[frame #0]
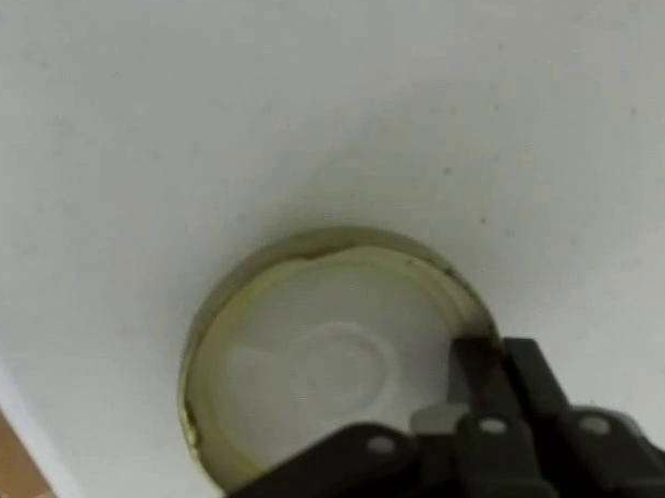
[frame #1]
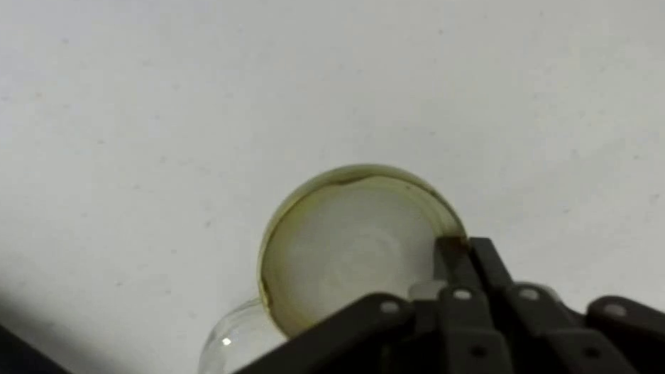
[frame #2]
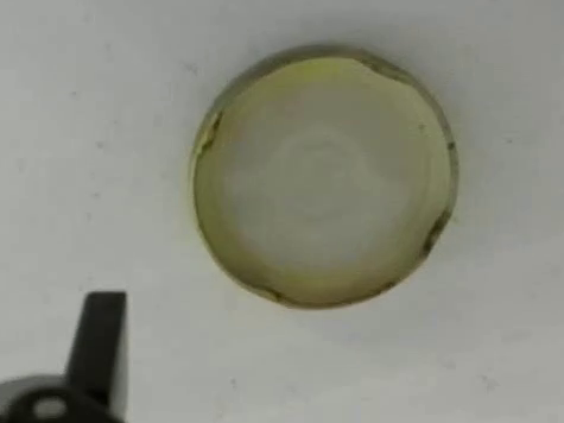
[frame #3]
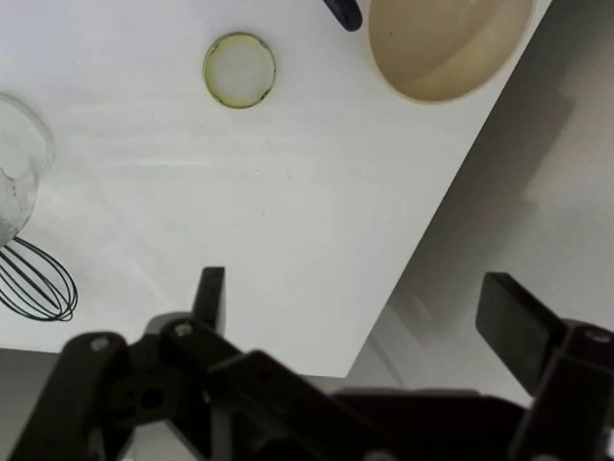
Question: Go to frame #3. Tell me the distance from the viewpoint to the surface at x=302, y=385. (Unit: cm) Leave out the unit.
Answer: 8.9

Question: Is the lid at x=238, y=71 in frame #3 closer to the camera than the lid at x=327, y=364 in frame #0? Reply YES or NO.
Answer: NO

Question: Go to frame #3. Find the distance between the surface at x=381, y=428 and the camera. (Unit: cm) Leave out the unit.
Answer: 8.3

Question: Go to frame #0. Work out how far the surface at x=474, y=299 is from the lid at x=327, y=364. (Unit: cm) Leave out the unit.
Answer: 3.4

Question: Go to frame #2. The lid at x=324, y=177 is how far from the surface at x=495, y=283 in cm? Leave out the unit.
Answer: 5.7

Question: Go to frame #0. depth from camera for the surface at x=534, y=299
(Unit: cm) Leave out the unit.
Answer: 19.1

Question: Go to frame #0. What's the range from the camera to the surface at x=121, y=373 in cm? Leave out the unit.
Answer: 16.9

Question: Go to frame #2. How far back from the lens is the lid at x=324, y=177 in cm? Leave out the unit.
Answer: 22.5

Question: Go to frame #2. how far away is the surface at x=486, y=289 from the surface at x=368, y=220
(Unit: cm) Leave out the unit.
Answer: 3.9

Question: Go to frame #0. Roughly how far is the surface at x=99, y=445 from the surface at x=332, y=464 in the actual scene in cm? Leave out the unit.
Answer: 8.1

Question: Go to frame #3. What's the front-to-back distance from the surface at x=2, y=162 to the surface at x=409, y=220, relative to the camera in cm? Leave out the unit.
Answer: 27.0

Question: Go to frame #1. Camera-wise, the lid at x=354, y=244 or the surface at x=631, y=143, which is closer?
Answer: lid at x=354, y=244

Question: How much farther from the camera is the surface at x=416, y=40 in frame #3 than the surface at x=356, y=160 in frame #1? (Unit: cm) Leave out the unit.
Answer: 21.6

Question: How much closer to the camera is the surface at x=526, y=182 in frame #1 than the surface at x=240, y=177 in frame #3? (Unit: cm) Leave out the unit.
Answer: 23.8

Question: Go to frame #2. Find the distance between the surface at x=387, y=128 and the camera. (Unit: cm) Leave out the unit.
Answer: 22.3

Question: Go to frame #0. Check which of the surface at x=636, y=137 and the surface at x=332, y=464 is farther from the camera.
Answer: surface at x=636, y=137

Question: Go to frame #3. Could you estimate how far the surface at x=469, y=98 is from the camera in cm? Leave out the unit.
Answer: 51.5

